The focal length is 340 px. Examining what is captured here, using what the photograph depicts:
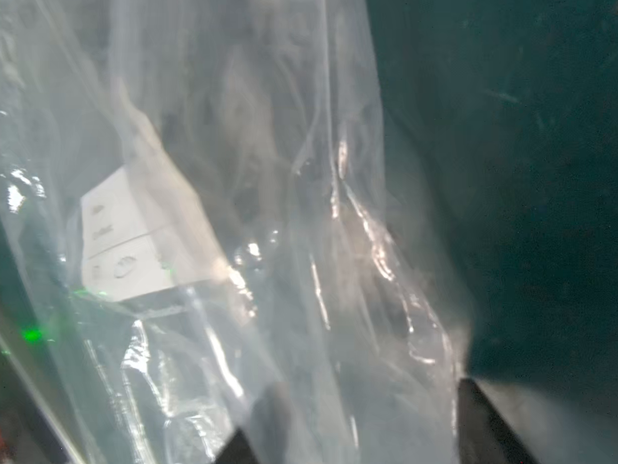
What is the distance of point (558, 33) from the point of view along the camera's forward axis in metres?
0.06

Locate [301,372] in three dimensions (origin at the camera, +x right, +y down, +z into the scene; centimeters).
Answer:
(-0.1, 4.5, 12.3)

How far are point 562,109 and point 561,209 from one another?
22 millimetres

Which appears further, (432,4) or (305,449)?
(305,449)

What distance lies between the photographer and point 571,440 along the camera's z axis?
83mm

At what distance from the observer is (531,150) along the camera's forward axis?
0.234ft

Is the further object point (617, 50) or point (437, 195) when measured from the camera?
point (437, 195)

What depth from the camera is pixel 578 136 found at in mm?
65

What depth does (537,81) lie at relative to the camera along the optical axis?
6.7 centimetres

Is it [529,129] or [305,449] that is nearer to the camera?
[529,129]

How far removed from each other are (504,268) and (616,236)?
0.083 feet

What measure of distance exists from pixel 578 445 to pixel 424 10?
0.11 m

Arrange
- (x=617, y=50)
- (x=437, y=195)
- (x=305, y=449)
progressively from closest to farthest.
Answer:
(x=617, y=50) < (x=437, y=195) < (x=305, y=449)

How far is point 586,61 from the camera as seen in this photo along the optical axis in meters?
0.06

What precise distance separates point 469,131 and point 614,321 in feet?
0.18

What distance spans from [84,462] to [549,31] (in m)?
0.35

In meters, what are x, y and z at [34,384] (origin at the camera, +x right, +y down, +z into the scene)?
(-0.194, 0.102, 0.291)

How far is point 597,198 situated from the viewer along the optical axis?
6.6 cm

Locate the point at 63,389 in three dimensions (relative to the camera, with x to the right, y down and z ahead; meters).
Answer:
(-0.164, 0.099, 0.272)

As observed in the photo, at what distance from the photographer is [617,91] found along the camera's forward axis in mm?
59

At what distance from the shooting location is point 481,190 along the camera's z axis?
8.0 centimetres

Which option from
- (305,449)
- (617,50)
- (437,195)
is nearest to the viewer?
(617,50)

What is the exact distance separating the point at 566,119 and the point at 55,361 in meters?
0.32
